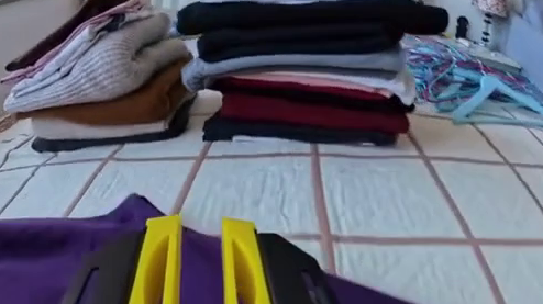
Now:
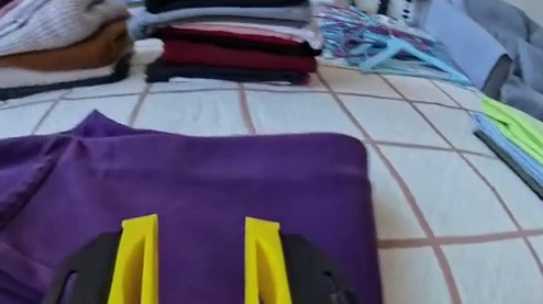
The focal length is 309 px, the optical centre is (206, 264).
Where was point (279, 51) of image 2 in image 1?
[363, 106]
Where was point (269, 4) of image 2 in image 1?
[351, 50]
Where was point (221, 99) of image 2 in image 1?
[290, 170]
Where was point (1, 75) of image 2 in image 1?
[49, 126]
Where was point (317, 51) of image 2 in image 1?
[409, 107]
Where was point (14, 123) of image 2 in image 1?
[59, 185]
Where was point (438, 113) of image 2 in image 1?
[541, 180]
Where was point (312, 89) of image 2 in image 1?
[401, 153]
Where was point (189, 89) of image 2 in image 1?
[254, 153]
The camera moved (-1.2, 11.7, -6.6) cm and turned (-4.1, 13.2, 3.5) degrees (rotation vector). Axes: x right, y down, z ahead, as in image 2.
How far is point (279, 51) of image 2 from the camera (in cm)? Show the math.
Match in image 1: (363, 106)
Lens distortion: too large to triangulate
Estimated depth ≈ 47.7 cm
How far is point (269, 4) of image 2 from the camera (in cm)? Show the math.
Match in image 1: (351, 50)
Lens distortion: too large to triangulate
Estimated depth ≈ 39.4 cm
